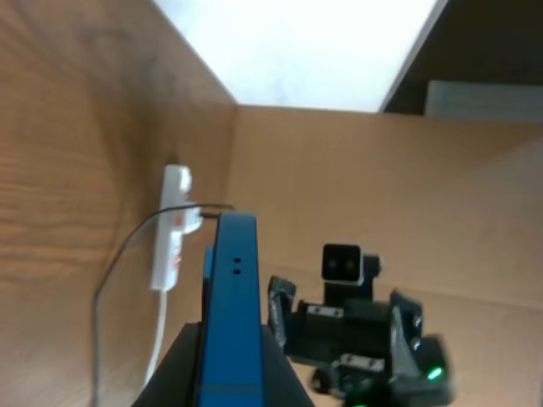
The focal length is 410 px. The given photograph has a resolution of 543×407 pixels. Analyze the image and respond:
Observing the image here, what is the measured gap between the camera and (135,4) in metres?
0.49

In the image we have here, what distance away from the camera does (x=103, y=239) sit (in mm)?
485

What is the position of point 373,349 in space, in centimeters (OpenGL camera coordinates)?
(9.4, -13.7, -38.9)

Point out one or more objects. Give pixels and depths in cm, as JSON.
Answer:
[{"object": "socket", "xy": [168, 247], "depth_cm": 64.1}]

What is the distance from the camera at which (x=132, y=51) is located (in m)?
0.50

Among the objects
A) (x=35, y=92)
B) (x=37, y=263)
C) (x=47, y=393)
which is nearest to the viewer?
(x=35, y=92)

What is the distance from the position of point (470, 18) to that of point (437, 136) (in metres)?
0.29

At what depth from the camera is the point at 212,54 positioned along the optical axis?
729 mm

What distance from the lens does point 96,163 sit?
0.45 m

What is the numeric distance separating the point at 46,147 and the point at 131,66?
0.19 meters

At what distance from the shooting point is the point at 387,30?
0.57 meters

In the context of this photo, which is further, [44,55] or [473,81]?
[473,81]

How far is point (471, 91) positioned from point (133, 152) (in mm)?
845

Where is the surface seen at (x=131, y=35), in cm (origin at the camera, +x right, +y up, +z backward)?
(-17.6, 21.1, -49.0)

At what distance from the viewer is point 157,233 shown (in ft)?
2.11

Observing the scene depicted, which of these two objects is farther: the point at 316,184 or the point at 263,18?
the point at 316,184

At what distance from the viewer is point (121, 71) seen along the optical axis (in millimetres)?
478

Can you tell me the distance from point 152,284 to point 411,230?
63.4cm
